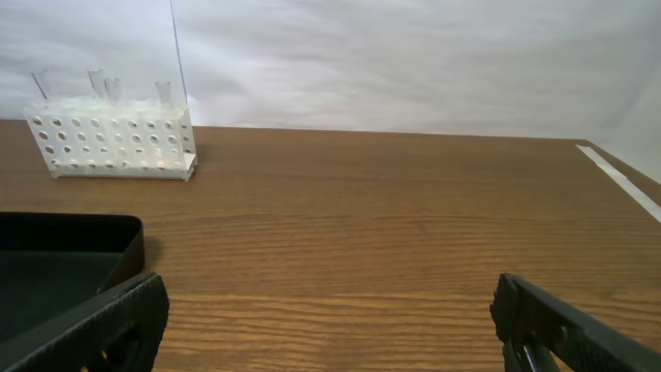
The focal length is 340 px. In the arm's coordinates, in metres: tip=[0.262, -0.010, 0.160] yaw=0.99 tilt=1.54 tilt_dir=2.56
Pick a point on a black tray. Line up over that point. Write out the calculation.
Black tray: pixel (72, 254)
Where the gripper would land: below the image
Offset right in the image: about -0.246 m
Offset up in the image: about 0.177 m
Image right, in the arm's axes = (cos(yaw), sin(yaw)) = (cos(0.99), sin(0.99)) = (0.549, 0.836)
Image up, in the arm's axes = (-sin(yaw), cos(yaw)) = (-0.836, 0.549)
Move = offset right * image right + offset up * image up = -0.246 * (0.549, 0.836) + 0.177 * (-0.836, 0.549) = (-0.283, -0.108) m
Goal = tip + move = (0.262, -0.010) + (-0.283, -0.108) = (-0.021, -0.118) m
Distance to move = sqrt((-0.283)^2 + (-0.108)^2) = 0.303 m
Lined up before the move (within 0.02 m)? 0.303 >= 0.02, so no
